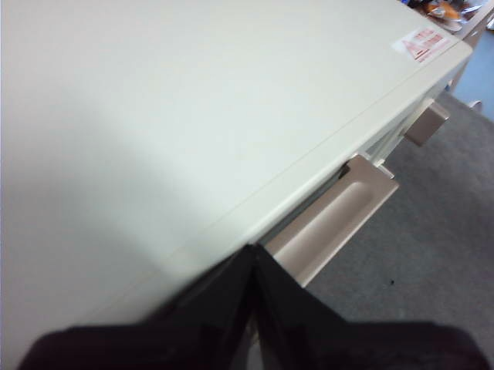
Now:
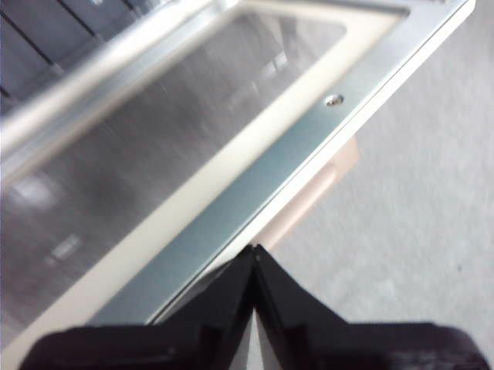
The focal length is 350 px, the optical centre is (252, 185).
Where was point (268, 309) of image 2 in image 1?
on the gripper
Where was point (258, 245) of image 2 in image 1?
on the gripper
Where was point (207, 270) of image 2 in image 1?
moved
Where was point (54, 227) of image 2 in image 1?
out of view
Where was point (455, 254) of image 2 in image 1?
out of view
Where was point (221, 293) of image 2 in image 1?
on the gripper
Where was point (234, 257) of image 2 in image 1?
moved
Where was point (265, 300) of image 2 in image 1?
on the gripper
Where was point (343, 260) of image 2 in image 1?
out of view
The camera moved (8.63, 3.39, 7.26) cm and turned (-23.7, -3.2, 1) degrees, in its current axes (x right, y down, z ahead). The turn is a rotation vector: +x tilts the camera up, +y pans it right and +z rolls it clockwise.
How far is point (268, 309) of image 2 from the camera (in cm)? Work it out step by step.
In image 1: it moves with the camera, so can't triangulate
Depth ≈ 8.9 cm
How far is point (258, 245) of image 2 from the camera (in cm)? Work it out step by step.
In image 1: it moves with the camera, so can't triangulate
Depth ≈ 12.9 cm
